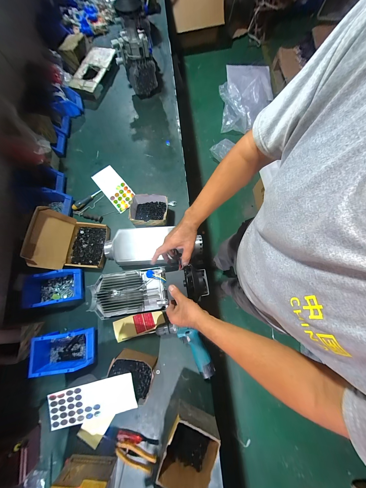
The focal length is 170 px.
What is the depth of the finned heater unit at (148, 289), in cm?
54.2
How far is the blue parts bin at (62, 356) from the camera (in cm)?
58.9
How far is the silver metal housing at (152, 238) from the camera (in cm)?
69.3
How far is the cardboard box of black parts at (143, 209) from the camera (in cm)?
71.4
